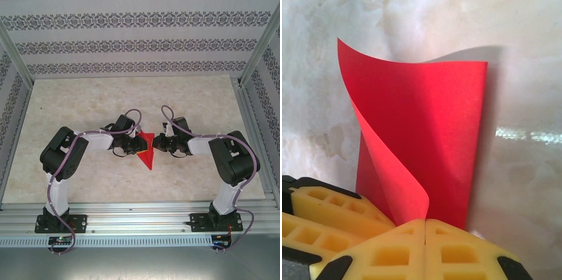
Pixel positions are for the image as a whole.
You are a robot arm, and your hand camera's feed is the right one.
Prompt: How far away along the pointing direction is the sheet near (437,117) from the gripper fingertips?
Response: 1.1 inches

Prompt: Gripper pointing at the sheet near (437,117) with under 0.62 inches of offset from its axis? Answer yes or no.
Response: no

